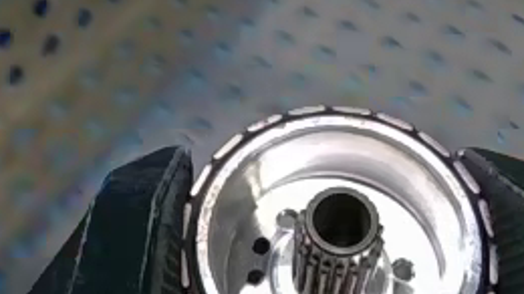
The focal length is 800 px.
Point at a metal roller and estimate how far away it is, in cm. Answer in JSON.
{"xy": [337, 276], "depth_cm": 8.0}
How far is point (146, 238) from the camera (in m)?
0.077
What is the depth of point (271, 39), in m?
0.258
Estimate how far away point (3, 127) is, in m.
0.236
